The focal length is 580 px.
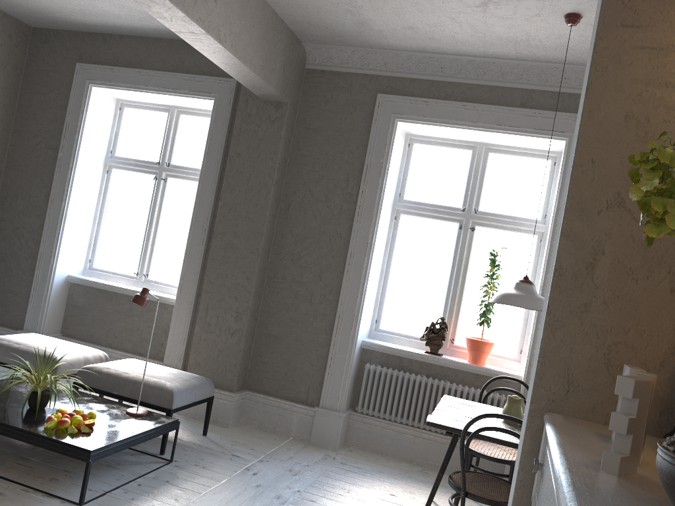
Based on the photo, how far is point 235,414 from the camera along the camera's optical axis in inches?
194

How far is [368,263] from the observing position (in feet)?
15.8

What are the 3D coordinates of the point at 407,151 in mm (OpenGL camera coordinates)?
(397, 905, -5223)

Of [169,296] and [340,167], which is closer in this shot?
[340,167]

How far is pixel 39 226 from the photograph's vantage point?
574 centimetres

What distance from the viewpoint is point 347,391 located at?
4.82m

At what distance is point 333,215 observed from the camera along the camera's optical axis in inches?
195

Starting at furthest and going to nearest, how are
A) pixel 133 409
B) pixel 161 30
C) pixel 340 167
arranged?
1. pixel 161 30
2. pixel 340 167
3. pixel 133 409

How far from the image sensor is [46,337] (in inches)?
188

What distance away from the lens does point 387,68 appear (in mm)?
4915

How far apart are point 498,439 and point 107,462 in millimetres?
2438

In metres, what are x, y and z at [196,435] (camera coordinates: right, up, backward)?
(-1.28, -1.41, -4.51)

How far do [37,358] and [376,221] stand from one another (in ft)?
8.59

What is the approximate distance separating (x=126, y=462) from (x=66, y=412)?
1.77 feet

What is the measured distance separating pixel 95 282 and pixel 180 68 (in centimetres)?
222

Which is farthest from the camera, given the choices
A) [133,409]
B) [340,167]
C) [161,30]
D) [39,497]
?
[161,30]

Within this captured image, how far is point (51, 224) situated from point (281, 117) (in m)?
2.60

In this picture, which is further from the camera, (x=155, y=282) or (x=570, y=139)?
(x=155, y=282)

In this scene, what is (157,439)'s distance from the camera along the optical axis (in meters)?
4.28

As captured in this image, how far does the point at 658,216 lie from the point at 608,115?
619 millimetres

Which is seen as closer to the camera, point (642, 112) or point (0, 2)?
point (642, 112)

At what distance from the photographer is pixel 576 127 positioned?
1.37 meters

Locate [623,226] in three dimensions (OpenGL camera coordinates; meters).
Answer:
(0.54, 0.05, -1.22)
